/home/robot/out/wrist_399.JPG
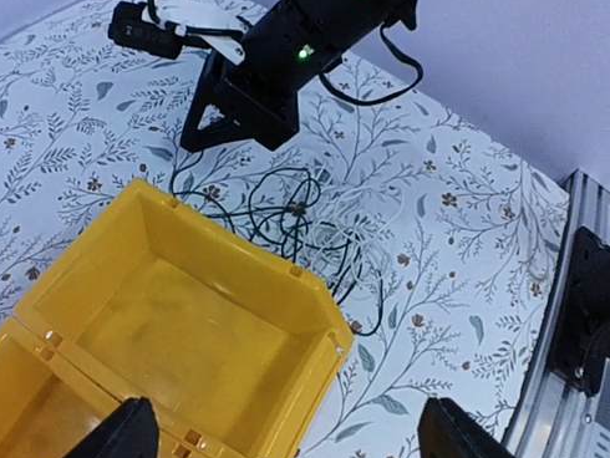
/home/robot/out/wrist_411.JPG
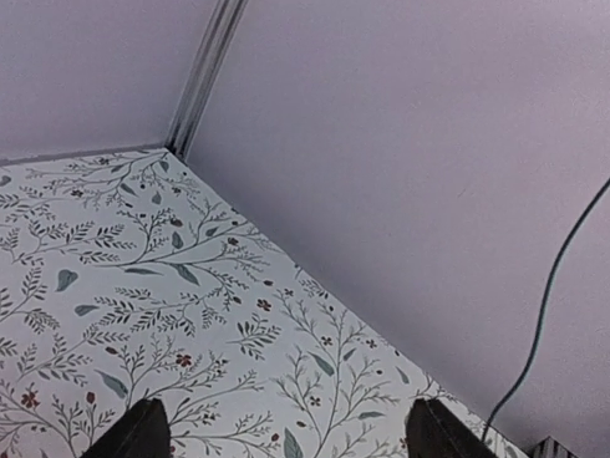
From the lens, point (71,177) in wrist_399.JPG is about 33.8 centimetres away.
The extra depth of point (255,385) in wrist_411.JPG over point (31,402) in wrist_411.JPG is 11.8 centimetres.
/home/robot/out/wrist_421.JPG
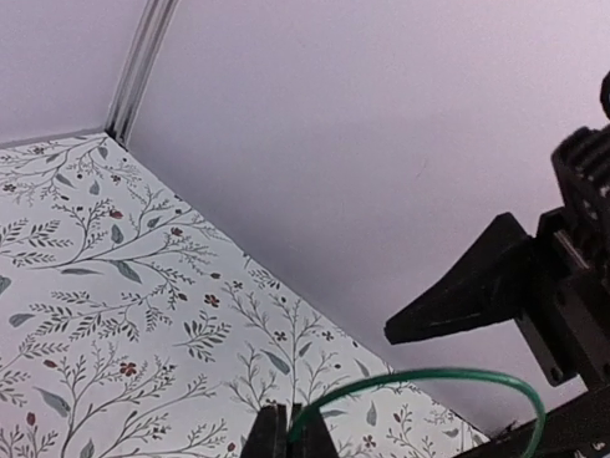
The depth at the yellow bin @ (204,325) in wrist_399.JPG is 29.6 centimetres.
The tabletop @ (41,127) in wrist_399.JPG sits 36.0 centimetres from the camera.
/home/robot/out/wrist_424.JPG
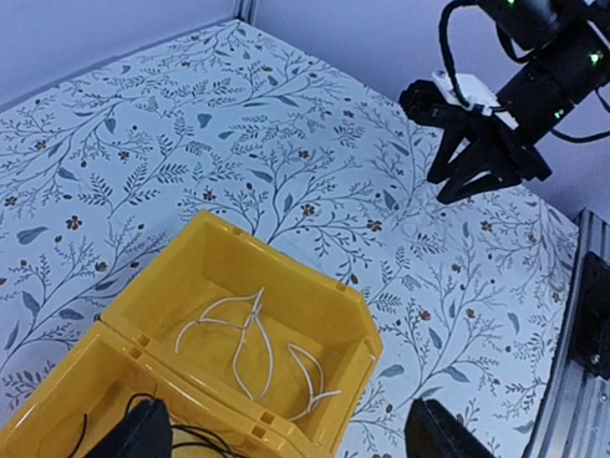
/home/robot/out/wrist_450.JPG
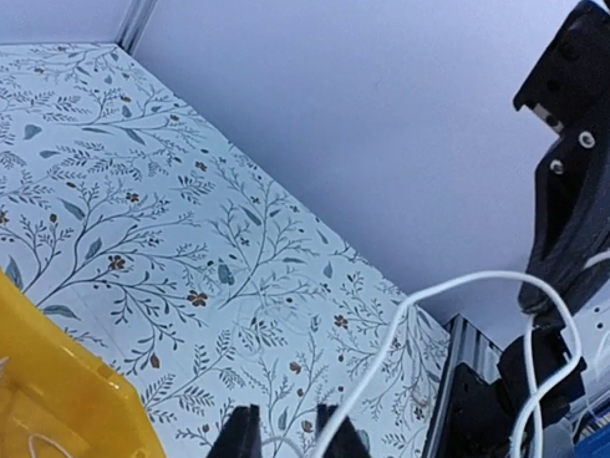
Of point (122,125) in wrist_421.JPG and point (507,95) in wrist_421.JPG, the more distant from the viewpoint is point (122,125) in wrist_421.JPG.
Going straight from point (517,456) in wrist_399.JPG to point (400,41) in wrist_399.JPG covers 51.5 centimetres.
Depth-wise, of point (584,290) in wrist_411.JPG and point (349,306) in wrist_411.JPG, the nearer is point (584,290) in wrist_411.JPG.
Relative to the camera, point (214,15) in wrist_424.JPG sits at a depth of 72.2 centimetres.
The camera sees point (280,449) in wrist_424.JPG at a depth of 22.4 centimetres.
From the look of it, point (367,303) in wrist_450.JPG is 49.8 centimetres from the camera.
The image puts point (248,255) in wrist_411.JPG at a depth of 51.4 centimetres.
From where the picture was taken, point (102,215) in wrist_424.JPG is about 38.5 centimetres away.
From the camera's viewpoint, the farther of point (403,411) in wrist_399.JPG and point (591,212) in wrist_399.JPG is point (591,212) in wrist_399.JPG.
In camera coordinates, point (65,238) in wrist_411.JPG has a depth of 38.8 centimetres.
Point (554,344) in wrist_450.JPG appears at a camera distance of 34.3 centimetres.
